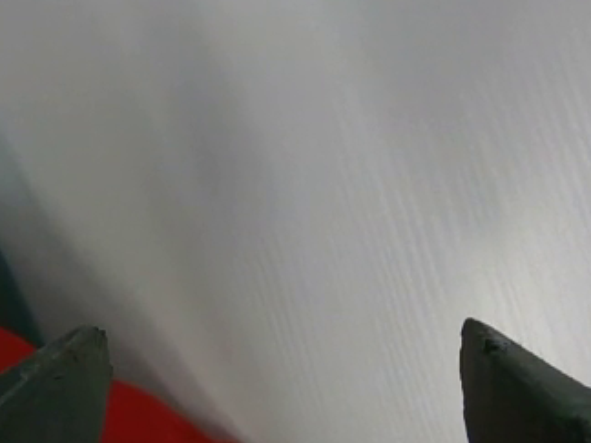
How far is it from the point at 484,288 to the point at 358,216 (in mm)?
55

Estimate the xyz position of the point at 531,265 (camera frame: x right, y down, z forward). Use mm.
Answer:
(88, 17, 268)

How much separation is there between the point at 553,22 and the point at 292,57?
0.09 m

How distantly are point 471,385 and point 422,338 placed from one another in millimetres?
144

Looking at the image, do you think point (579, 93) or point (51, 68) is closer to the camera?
point (579, 93)

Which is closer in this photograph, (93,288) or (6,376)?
(6,376)

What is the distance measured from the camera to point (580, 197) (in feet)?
0.85

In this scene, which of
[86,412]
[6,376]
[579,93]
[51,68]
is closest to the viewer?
[6,376]

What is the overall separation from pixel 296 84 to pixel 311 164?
31 millimetres

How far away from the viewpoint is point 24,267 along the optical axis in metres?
0.31

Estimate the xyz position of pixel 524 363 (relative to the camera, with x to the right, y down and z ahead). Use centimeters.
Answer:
(3.8, 2.4, 11.8)

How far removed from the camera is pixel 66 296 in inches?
12.06

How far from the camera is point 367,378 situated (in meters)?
0.29

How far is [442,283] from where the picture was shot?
27.6cm

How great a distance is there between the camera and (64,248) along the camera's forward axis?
0.30 metres

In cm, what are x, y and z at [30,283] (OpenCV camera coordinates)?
(-11.7, 2.7, 30.8)

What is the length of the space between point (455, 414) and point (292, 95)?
0.464ft

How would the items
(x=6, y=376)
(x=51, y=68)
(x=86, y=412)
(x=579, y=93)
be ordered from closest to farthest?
(x=6, y=376) < (x=86, y=412) < (x=579, y=93) < (x=51, y=68)

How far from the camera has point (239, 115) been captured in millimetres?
278

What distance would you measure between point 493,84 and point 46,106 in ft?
0.58

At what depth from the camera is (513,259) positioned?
0.882 ft

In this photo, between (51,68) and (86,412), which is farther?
(51,68)

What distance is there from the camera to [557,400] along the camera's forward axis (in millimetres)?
100
